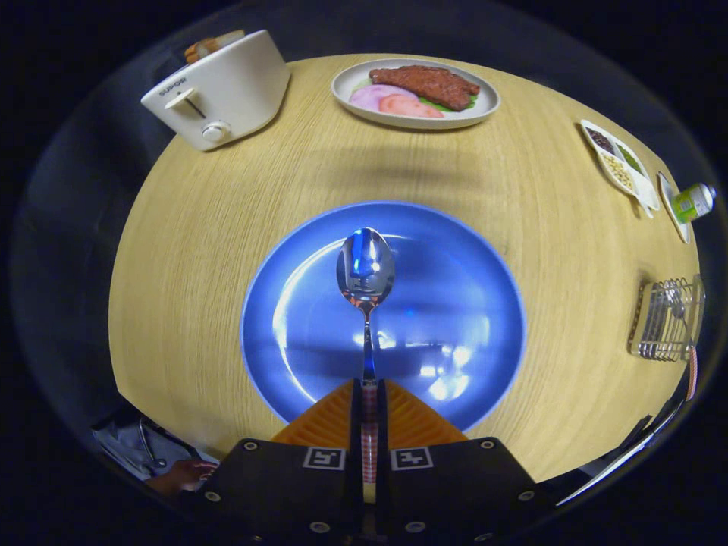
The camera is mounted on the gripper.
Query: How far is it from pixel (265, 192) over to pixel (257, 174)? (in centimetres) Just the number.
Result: 3.5
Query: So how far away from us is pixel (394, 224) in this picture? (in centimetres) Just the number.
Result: 19.2
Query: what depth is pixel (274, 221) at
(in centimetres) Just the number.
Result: 22.8
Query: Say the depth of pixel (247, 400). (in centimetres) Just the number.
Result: 19.4
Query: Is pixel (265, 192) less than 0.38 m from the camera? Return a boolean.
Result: true
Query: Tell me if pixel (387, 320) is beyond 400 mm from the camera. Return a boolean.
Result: false
